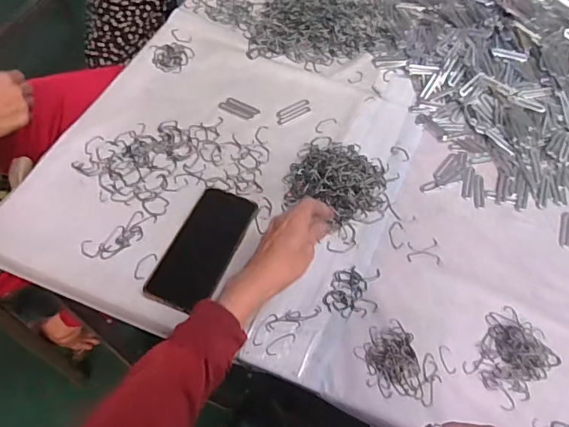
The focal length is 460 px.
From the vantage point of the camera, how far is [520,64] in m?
0.730

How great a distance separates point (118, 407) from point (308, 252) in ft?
0.710

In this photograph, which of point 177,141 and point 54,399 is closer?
point 177,141

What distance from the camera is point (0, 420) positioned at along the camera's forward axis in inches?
45.42

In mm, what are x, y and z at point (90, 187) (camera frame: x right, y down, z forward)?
(-259, -35, 638)

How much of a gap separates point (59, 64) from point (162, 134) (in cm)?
143.2

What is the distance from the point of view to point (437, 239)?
610 millimetres

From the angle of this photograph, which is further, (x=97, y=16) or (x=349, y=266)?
(x=97, y=16)

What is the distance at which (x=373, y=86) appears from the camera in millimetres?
760

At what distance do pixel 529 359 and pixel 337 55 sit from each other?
0.550m

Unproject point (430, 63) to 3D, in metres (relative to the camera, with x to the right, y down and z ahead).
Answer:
(0.243, -0.251, 0.762)

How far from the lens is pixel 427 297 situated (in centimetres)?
56.7

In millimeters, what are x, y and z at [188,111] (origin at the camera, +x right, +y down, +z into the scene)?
(-146, -154, 714)

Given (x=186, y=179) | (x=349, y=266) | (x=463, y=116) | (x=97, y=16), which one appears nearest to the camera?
(x=349, y=266)

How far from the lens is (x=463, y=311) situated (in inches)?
22.10

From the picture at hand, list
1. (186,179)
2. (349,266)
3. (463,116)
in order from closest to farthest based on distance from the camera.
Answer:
(349,266) → (186,179) → (463,116)

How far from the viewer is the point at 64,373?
112.3 centimetres

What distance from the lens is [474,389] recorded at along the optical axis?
1.690ft

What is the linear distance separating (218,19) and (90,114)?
0.955ft

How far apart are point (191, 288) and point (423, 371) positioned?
0.941ft

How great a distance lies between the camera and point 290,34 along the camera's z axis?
31.60 inches

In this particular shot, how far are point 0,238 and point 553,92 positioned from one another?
810 mm

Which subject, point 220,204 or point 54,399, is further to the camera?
point 54,399
